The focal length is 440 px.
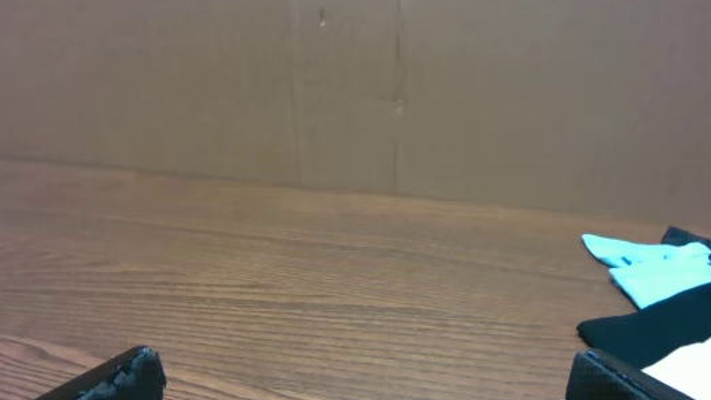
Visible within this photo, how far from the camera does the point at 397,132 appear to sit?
60.5 cm

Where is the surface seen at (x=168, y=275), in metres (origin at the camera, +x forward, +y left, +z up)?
(0.459, 0.195, -0.079)

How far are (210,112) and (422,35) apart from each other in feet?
1.08

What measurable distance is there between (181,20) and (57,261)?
1.162 ft

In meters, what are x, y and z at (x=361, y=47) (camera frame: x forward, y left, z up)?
(0.570, -0.008, 0.197)

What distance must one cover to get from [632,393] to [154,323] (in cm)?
39.8

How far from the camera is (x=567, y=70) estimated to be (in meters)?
0.52

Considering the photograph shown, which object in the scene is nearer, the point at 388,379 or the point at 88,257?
the point at 388,379

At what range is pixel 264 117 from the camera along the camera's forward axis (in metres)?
0.65

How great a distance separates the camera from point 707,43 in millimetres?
472

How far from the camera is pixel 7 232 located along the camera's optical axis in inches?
21.72

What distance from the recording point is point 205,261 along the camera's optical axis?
0.48m

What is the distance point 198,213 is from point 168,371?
291 millimetres

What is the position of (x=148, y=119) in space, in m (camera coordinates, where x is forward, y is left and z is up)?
(0.698, 0.326, 0.127)

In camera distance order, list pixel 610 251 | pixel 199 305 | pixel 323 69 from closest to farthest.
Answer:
1. pixel 199 305
2. pixel 610 251
3. pixel 323 69

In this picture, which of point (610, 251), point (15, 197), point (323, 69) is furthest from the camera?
point (15, 197)

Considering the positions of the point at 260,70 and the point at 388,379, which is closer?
the point at 388,379

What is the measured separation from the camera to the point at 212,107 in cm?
66.0

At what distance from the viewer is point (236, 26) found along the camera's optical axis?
59.9 centimetres

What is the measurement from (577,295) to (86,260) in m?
0.52

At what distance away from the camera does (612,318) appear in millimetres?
371

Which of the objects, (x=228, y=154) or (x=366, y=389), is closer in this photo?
(x=366, y=389)

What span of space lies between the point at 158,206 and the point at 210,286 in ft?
0.76
